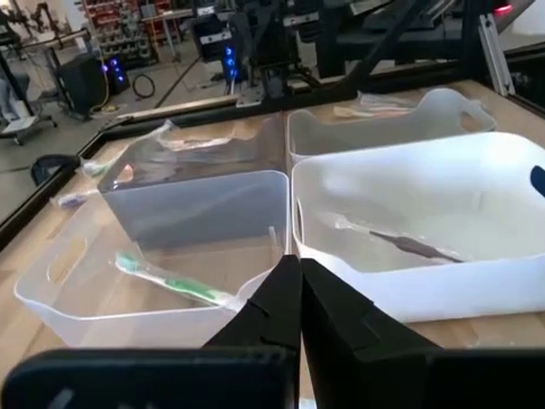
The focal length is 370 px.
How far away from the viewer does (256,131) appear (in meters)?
0.665

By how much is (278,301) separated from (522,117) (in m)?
0.599

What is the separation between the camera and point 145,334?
27.1cm

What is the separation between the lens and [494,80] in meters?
0.635

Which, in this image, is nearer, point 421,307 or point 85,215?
point 421,307

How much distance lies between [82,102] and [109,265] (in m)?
3.458

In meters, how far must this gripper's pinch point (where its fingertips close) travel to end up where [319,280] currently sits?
0.022

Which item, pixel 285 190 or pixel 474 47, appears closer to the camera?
pixel 285 190

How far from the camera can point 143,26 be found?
140.41 inches

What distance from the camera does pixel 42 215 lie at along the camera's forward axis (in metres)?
0.521

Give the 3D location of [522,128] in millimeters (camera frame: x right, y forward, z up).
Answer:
(339, 501, 102)

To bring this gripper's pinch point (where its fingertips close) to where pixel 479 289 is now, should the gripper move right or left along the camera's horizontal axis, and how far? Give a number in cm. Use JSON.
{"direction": "right", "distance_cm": 13.2}

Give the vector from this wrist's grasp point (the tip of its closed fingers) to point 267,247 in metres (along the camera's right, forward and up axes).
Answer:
(-0.013, 0.266, -0.024)

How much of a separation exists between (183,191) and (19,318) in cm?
20.0

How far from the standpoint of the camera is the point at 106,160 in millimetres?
666

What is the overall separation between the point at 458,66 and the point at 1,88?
12.243 ft

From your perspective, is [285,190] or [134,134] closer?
[285,190]

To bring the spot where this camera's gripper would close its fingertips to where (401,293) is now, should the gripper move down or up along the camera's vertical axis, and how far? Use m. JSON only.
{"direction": "down", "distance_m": 0.041}

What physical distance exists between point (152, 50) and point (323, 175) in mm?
3868

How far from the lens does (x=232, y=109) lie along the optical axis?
2.414 ft

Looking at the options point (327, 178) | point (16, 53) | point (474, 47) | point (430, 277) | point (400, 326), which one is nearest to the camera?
point (400, 326)

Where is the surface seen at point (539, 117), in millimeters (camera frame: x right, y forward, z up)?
(379, 524, 123)

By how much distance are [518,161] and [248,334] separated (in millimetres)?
328

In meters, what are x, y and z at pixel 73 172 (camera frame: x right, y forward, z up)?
(-0.349, 0.633, 0.057)

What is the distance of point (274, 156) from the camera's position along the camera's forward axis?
0.544 m

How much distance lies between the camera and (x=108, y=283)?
367 millimetres

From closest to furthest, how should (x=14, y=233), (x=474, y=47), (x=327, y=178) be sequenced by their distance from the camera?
1. (x=327, y=178)
2. (x=14, y=233)
3. (x=474, y=47)
